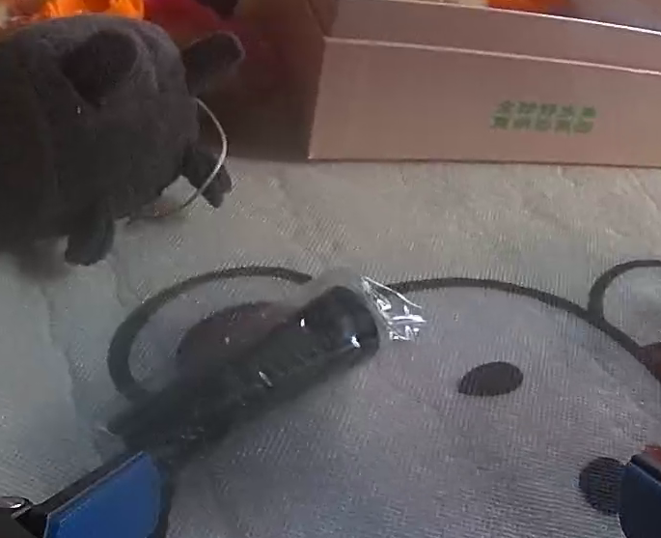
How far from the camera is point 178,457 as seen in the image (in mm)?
178

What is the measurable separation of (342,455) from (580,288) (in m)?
0.115

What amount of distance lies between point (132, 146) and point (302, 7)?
4.36 inches

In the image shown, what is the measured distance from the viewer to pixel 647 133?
0.305m

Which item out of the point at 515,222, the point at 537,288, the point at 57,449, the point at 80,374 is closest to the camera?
the point at 57,449

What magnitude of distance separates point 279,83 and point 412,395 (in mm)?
180

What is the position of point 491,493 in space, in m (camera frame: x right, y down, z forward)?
(0.042, 0.059, 0.180)

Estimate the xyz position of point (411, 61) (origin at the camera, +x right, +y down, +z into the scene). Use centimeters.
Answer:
(2.9, -7.7, 26.0)

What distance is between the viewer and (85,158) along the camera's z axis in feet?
0.655

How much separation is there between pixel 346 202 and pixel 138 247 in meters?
0.079

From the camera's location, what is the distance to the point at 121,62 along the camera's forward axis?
0.192 m

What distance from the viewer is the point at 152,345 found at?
20.6cm

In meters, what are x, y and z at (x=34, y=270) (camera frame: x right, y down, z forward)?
(-0.095, 0.000, 0.217)

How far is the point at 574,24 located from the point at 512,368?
141 millimetres

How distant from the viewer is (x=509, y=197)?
0.284m

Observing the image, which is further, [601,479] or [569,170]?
[569,170]

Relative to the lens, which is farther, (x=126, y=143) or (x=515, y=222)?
(x=515, y=222)

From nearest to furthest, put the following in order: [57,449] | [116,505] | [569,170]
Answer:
[116,505] → [57,449] → [569,170]

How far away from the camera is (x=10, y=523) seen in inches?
3.48

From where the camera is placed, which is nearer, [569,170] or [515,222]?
[515,222]

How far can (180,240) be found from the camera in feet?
0.790

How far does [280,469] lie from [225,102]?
0.602 ft

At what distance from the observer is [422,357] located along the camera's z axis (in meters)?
0.215
